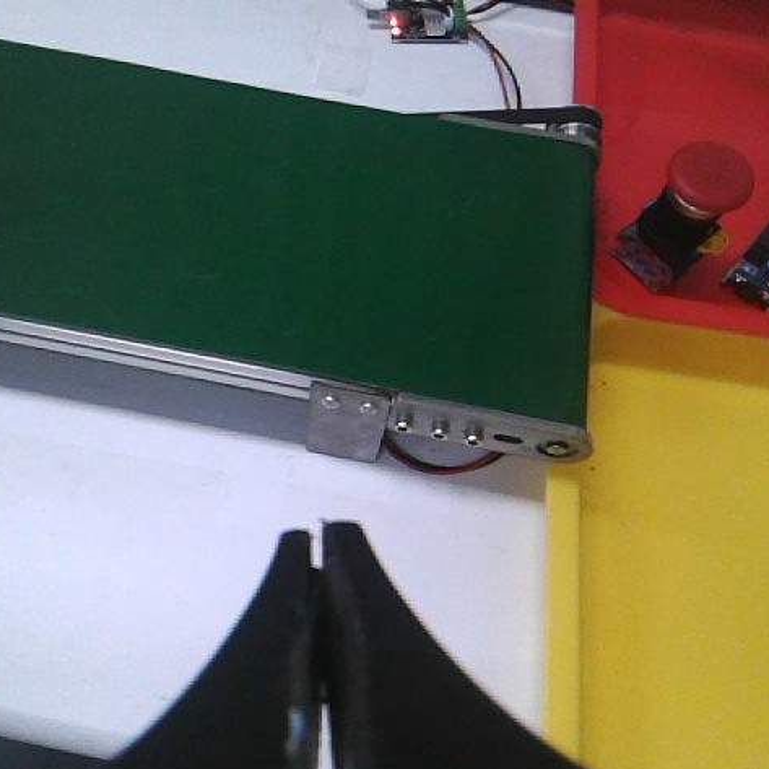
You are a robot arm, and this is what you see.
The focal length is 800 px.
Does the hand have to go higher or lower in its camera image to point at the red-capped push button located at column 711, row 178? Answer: Up
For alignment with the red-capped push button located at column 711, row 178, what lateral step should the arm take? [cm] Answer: Right by 17.3 cm
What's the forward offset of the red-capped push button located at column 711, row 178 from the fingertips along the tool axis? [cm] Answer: 27.3 cm
